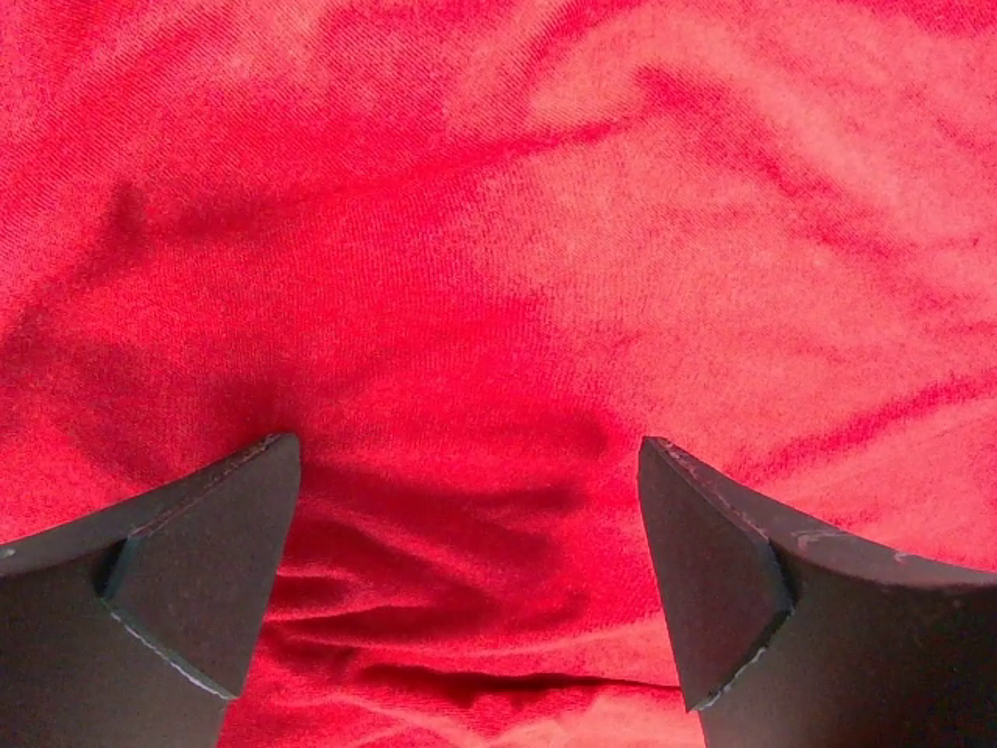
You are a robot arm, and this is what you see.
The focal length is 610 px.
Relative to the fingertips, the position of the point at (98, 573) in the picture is lower.
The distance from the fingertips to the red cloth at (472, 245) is 5 cm.
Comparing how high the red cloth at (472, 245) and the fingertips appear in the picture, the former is higher.
